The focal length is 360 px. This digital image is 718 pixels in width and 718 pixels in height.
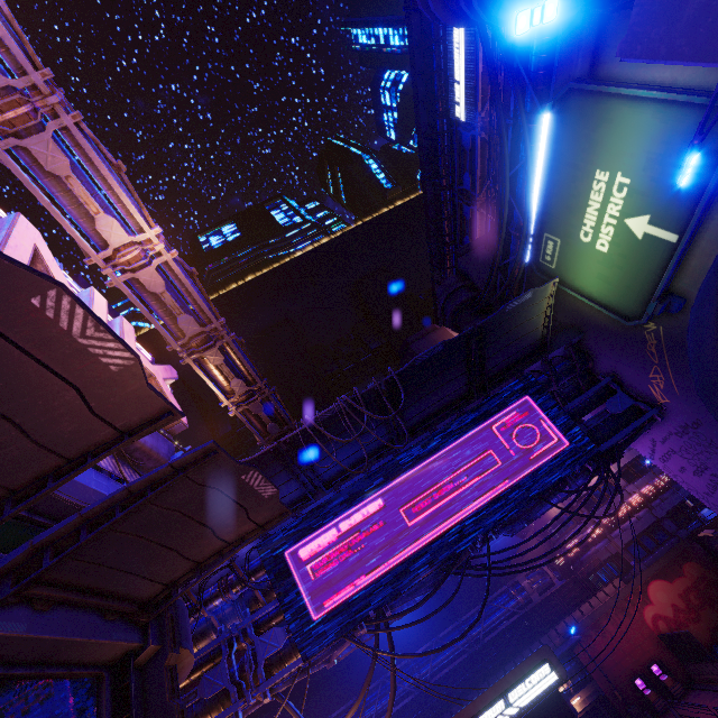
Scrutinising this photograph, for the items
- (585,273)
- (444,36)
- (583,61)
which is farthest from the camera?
(444,36)

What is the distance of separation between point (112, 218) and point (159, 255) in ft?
6.94

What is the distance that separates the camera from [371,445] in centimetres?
1559

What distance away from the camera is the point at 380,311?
79.9m

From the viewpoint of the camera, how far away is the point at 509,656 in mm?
28438

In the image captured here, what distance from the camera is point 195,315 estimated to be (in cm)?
1812

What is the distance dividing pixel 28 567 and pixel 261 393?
16.2m

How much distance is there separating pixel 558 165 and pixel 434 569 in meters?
16.1

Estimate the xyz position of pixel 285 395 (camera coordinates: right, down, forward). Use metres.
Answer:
(-15.95, 7.92, 77.94)

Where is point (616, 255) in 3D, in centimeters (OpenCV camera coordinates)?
(960, -387, 1339)

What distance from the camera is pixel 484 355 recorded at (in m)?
15.0

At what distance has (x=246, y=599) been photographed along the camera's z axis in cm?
1537

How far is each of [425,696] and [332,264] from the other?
6926 centimetres

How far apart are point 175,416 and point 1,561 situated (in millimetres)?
3950

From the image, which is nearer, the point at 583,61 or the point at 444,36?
the point at 583,61

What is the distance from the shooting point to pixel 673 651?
2580 centimetres

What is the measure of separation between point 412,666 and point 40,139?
3888 centimetres

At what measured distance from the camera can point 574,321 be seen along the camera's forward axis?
17766mm

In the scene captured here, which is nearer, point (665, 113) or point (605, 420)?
point (665, 113)

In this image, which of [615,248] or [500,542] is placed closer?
[615,248]

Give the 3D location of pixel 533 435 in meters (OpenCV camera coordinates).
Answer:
(7.54, 3.32, 15.51)

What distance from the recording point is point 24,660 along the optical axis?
6.39m

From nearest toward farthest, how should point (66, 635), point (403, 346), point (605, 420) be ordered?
point (66, 635) → point (605, 420) → point (403, 346)
